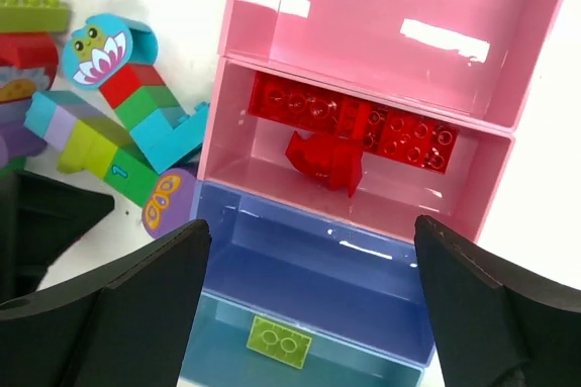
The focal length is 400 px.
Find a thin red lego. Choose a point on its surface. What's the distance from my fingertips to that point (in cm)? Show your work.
Where the fingertips would meet: at (311, 226), depth ≈ 14.9 cm
Thin red lego: at (133, 76), depth ≈ 28.1 cm
Forward = object depth - fingertip depth = 28.1 - 14.9 = 13.2 cm
Right of the fingertips ≈ -13.0 cm
Down from the fingertips ≈ -8.9 cm
Total distance = sqrt(forward^2 + right^2 + down^2) = sqrt(13.2^2 + (-13.0)^2 + (-8.9)^2) = 20.6 cm
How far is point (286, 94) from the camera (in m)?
0.273
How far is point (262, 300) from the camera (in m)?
0.265
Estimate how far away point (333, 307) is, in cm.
27.7
